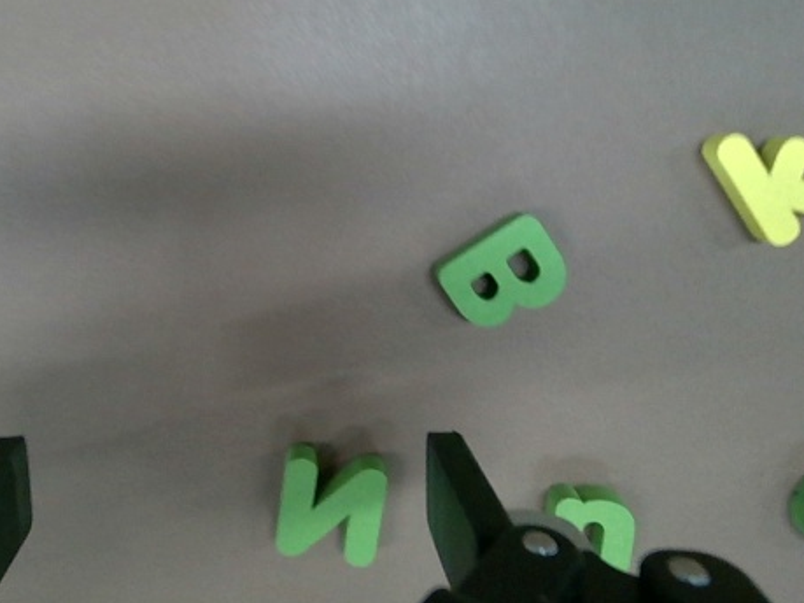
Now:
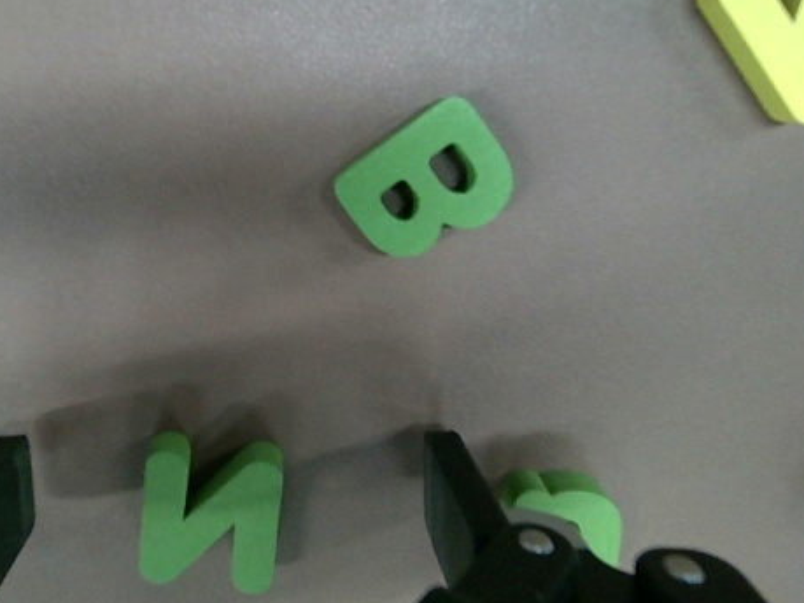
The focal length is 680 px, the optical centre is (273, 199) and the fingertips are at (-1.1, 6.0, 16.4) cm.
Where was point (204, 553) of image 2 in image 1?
[325, 535]
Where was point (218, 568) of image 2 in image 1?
[335, 547]
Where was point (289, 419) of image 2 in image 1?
[393, 439]
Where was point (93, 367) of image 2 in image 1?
[240, 390]
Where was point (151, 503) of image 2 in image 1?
[287, 497]
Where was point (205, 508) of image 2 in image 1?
[328, 501]
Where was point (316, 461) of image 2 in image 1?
[411, 471]
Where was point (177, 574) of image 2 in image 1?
[305, 549]
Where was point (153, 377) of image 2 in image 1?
[290, 403]
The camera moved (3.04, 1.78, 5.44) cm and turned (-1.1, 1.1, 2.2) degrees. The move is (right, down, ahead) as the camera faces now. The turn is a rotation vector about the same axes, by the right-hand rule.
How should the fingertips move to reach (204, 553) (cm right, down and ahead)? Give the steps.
In image 1: (325, 535)
Lens distortion: small
Without the rotation = (325, 535) rotated by (1.1, -1.1, -2.2) degrees = (324, 516)
Disparity in x = 324 - 204 = 120 px
Pixels from centre = 324 - 273 = 51 px
Depth = (focal length * move right - pixels from centre * move ahead) / disparity = (680 * 3.04 - 51 * 5.44) / 120 = (2067.2 - 277.44) / 120 = 1789.76 / 120 = 14.9 cm
Right of the camera = (x - centre x) * depth / focal length = (204 - 273) * 14.9 / 680 = -1.5 cm
Down from the camera = (y - centre y) * depth / focal length = (553 - 199) * 14.9 / 680 = 7.8 cm
From the fingertips = (right, down, depth) - fingertips = (-1.5, 7.8, 14.9) - (-1.1, 6.0, 16.4) = (-0.4, 1.8, -1.5) cm
Is that point where the fingertips would close? maybe
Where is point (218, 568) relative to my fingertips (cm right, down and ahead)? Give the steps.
In image 1: (335, 547)
Lens distortion: small
Without the rotation = (335, 547) rotated by (1.1, -1.1, -2.2) degrees = (334, 528)
Disparity in x = 334 - 218 = 116 px
Pixels from centre = 334 - 273 = 61 px
Depth = (focal length * move right - pixels from centre * move ahead) / disparity = (680 * 3.04 - 61 * 5.44) / 116 = (2067.2 - 331.84) / 116 = 1735.36 / 116 = 15.0 cm
Right of the camera = (x - centre x) * depth / focal length = (218 - 273) * 15.0 / 680 = -1.2 cm
Down from the camera = (y - centre y) * depth / focal length = (568 - 199) * 15.0 / 680 = 8.1 cm
From the fingertips = (right, down, depth) - fingertips = (-1.2, 8.1, 15.0) - (-1.1, 6.0, 16.4) = (-0.1, 2.1, -1.4) cm
Is that point where the fingertips would close? no
